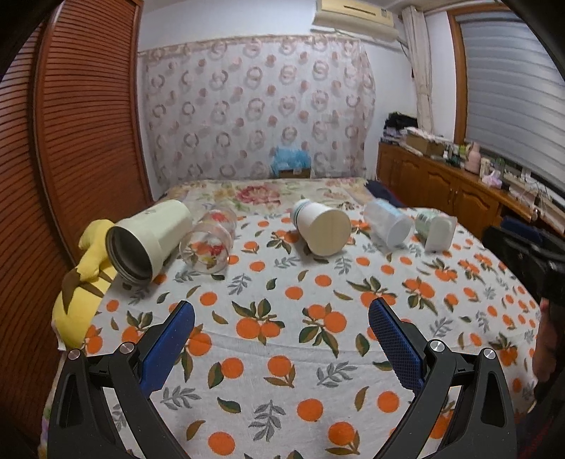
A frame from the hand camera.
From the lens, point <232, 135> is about 1878 mm away.
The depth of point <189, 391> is 142 mm.
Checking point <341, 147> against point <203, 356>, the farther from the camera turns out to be point <341, 147>.
